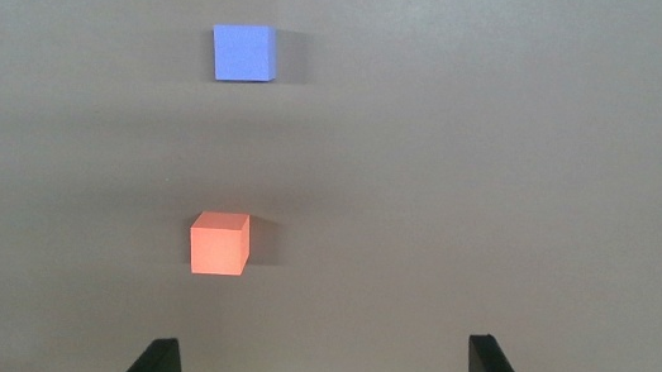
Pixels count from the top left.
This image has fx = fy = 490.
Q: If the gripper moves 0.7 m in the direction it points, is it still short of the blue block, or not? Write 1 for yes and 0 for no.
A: 0
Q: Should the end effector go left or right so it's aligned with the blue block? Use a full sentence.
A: To bring the tool in line with the blue block, nudge it left.
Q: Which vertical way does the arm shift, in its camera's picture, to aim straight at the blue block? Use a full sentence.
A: In the wrist camera frame, the gripper points at the blue block by going up.
